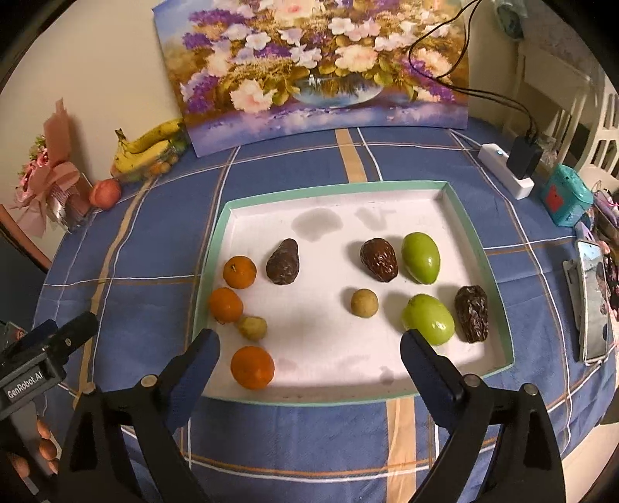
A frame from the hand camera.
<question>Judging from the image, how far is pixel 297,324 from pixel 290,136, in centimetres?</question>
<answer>~35.5 centimetres</answer>
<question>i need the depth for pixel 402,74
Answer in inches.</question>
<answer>~11.9 inches</answer>
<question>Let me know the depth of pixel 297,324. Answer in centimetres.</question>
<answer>~22.1 centimetres</answer>
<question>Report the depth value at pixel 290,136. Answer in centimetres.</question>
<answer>~40.6 centimetres</answer>
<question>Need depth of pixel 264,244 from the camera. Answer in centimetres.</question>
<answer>~27.6 centimetres</answer>
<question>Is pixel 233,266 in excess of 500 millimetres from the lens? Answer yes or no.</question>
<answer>no</answer>
